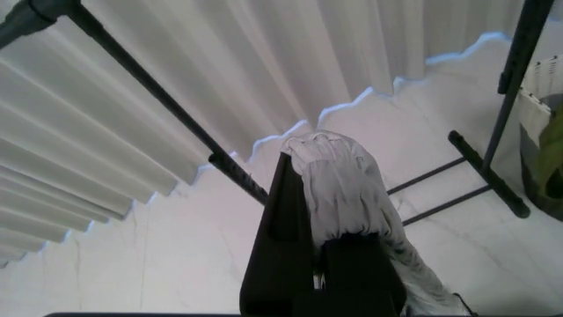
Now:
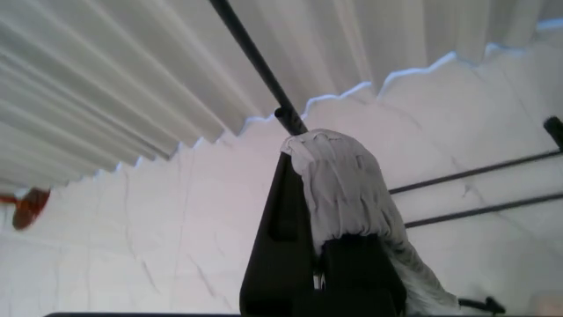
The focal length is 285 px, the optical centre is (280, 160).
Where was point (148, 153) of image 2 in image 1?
[100, 216]
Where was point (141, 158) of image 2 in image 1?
[92, 222]
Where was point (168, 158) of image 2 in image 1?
[122, 218]
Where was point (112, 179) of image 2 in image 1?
[61, 250]
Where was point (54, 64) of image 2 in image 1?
out of view
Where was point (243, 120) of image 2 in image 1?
[195, 169]
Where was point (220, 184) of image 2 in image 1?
[178, 236]
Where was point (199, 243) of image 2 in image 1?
[161, 301]
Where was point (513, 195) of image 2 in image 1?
[437, 201]
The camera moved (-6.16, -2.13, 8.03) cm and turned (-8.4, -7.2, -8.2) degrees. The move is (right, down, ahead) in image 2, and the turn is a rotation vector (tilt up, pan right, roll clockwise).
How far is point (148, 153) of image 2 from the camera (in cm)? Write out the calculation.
In image 1: (100, 216)
Lens distortion: small
Corrected for the turn = (100, 216) rotated by (8.4, 7.2, 8.2) degrees = (146, 150)
Parallax in y = 150 - 153 = -3 px, too small to triangulate
Depth by eye: about 179.4 cm
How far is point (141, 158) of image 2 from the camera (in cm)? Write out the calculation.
In image 1: (92, 222)
Lens distortion: small
Corrected for the turn = (92, 222) rotated by (8.4, 7.2, 8.2) degrees = (138, 154)
Parallax in y = 154 - 158 = -4 px, too small to triangulate
Depth by eye: about 192.1 cm
